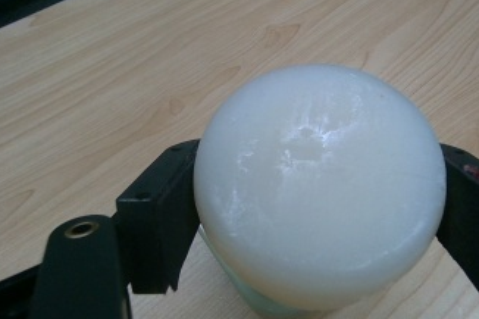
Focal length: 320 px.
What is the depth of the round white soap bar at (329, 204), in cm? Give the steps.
Actual size ~ 5.3 cm
Endpoints: (270, 72), (369, 293)
Size in pixels = sqrt((369 - 270)**2 + (293 - 72)**2) = 242 px
Distance from the camera = focal length * actual size / size in pixels = 320 * 5.3 / 242 = 7.0 cm
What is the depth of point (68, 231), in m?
0.062
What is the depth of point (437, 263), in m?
0.176
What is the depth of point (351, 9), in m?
0.282
